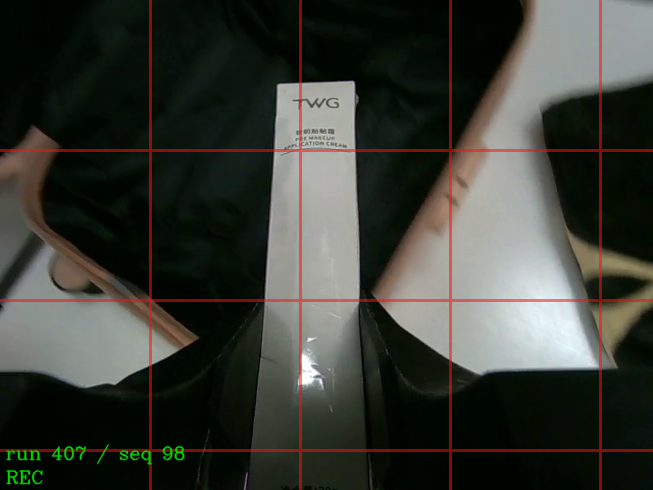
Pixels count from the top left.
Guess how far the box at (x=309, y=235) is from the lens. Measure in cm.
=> Maybe 14.3 cm.
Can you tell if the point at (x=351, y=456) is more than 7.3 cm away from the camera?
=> yes
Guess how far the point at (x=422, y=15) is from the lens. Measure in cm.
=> Close to 41.0 cm.
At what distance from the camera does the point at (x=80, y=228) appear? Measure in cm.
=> The point at (x=80, y=228) sits about 41.7 cm away.
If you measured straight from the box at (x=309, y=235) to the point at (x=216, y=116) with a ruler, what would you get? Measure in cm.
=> It comes to 38.5 cm.
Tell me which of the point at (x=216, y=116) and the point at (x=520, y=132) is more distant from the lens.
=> The point at (x=216, y=116), I'd say.
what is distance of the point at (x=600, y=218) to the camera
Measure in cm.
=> Depth: 32.6 cm.
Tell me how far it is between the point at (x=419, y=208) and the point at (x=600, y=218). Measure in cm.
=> Just about 14.6 cm.
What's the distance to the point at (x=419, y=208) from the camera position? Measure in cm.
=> 37.1 cm.
